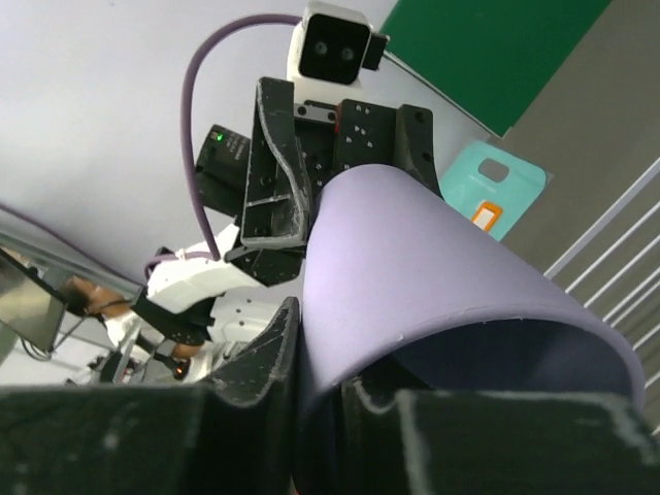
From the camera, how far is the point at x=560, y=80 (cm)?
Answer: 65.4 cm
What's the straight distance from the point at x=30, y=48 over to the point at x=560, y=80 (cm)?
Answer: 84.0 cm
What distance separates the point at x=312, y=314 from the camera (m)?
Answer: 0.106 m
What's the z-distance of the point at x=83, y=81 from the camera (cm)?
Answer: 64.7 cm
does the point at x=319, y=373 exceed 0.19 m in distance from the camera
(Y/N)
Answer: N
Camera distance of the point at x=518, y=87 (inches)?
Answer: 26.7 in
